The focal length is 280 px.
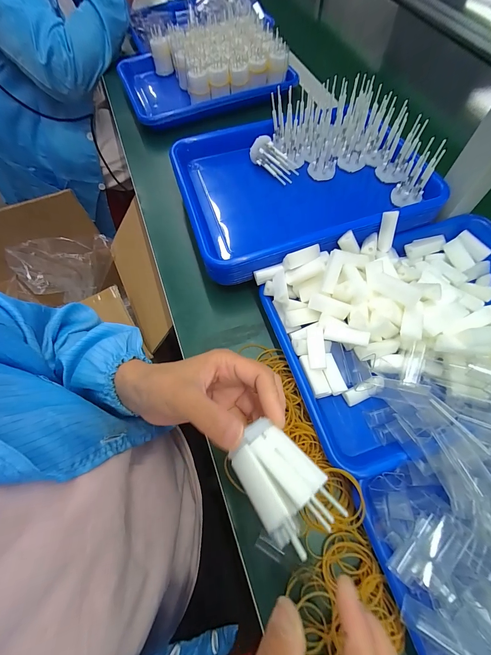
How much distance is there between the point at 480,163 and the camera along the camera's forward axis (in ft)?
1.076

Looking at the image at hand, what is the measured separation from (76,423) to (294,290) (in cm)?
26.6

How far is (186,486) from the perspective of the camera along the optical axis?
0.358 metres

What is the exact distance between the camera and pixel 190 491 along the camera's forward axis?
0.364 metres

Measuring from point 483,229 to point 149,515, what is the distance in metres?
0.537

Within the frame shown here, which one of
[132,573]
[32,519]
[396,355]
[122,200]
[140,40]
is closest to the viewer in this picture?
[32,519]

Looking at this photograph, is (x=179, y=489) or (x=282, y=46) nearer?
(x=179, y=489)

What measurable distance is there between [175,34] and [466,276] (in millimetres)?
719

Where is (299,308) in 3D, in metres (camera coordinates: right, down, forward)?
(0.065, -0.022, 0.337)

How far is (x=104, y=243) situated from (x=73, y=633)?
67.5 cm

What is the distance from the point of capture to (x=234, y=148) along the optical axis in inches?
17.59

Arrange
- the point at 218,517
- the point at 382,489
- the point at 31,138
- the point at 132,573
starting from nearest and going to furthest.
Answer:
the point at 132,573
the point at 382,489
the point at 218,517
the point at 31,138

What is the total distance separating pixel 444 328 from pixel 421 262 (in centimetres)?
12.2

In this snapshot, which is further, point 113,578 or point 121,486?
point 121,486

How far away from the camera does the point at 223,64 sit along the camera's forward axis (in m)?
0.522

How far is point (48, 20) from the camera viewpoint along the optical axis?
589 mm

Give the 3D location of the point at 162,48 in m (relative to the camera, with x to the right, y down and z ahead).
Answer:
(-0.177, -0.592, 0.598)

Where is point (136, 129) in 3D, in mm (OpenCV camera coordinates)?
(-223, -406, 575)

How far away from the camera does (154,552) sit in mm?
274

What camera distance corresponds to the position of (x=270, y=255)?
0.337 meters

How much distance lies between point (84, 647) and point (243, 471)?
0.145 m

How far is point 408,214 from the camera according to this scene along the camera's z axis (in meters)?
0.360

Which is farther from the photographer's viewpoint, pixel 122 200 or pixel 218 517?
pixel 122 200
